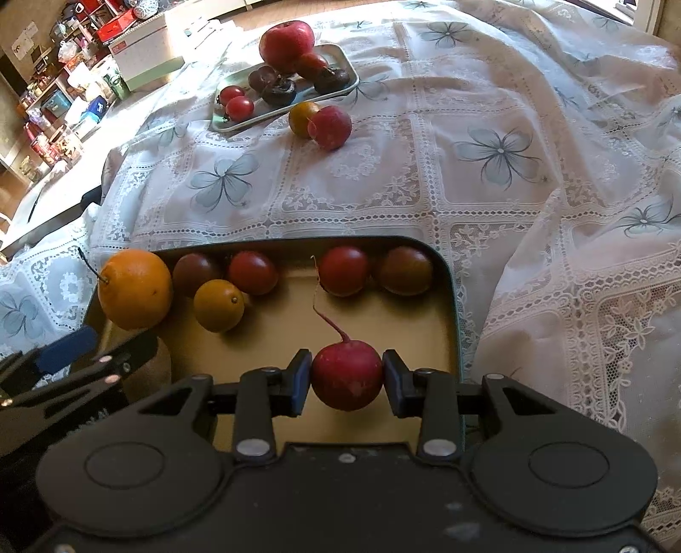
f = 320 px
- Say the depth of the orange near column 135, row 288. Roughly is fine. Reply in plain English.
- Along the camera's viewing axis, the orange near column 135, row 288 is 19 centimeters out.
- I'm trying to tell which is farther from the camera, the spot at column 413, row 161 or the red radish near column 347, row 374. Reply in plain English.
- Given the spot at column 413, row 161 and the red radish near column 347, row 374, the farther one from the lens is the spot at column 413, row 161.
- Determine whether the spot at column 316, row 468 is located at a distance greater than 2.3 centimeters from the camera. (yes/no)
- yes
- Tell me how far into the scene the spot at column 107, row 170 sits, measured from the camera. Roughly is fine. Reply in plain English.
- From the lens, the spot at column 107, row 170 is about 47 centimeters away.
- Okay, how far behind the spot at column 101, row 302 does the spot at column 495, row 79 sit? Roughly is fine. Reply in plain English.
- The front-to-back separation from the spot at column 101, row 302 back to the spot at column 495, row 79 is 9 centimeters.
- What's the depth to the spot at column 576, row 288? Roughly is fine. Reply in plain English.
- The camera is separated from the spot at column 576, row 288 by 12 centimeters.
